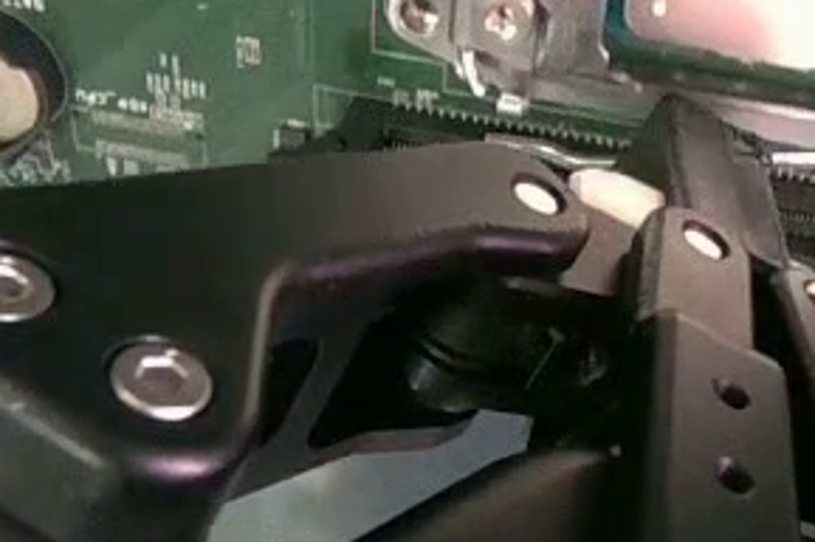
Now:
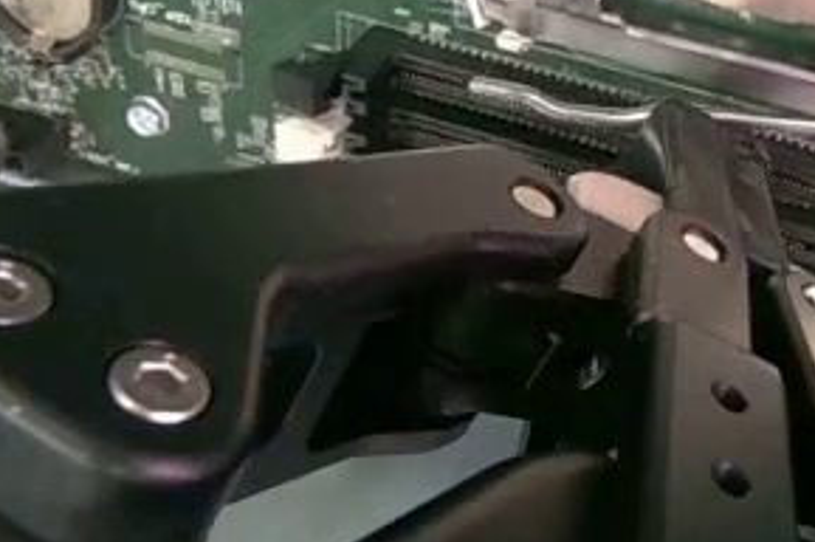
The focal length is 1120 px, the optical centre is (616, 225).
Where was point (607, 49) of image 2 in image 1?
[611, 104]
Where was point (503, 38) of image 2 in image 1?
[501, 101]
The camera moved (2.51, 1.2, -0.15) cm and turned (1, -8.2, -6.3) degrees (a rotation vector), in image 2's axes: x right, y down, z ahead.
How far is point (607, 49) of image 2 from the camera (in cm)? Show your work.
Same point in image 1: (611, 104)
Lens distortion: small
With the camera's turn undone = (611, 104) rotated by (-1, 8.2, 6.3) degrees = (784, 132)
Disparity in x = 784 − 607 = 177 px
Pixels from centre = 784 − 616 = 168 px
Depth = (focal length × move right − pixels from centre × move ahead) ÷ disparity = (1120 × 2.51 − 168 × (-0.15)) ÷ 177 = (2811.2 − (-25.2)) ÷ 177 = 2836.4 ÷ 177 = 16.0 cm
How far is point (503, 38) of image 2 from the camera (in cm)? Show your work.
Same point in image 1: (501, 101)
Lens distortion: small
With the camera's turn undone = (501, 101) rotated by (-1, 8.2, 6.3) degrees = (675, 118)
Disparity in x = 675 − 503 = 172 px
Pixels from centre = 675 − 616 = 59 px
Depth = (focal length × move right − pixels from centre × move ahead) ÷ disparity = (1120 × 2.51 − 59 × (-0.15)) ÷ 172 = (2811.2 − (-8.85)) ÷ 172 = 2820.05 ÷ 172 = 16.4 cm
